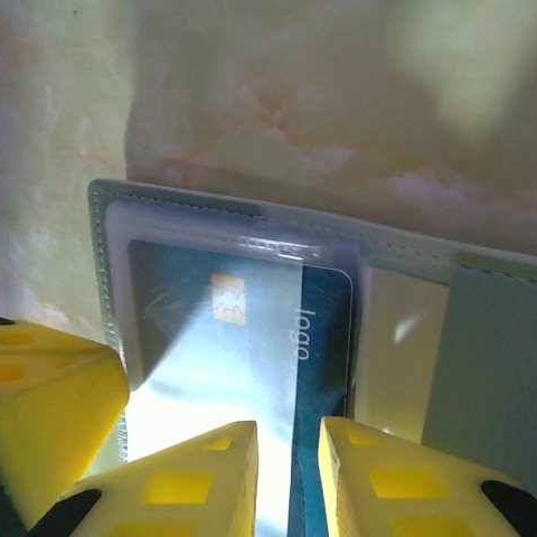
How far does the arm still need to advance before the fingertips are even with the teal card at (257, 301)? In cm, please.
1.6

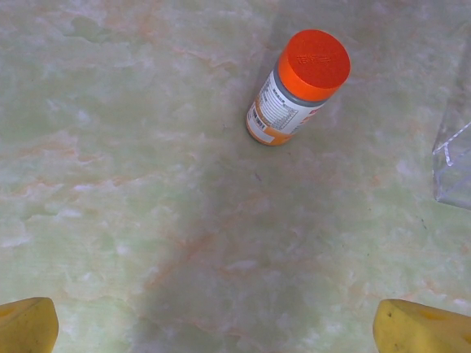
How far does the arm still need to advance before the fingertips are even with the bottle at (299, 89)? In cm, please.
17.7

